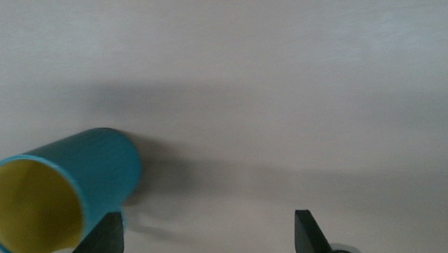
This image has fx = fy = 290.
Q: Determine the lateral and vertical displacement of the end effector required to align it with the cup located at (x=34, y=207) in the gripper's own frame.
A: 143 millimetres to the left, 25 millimetres down
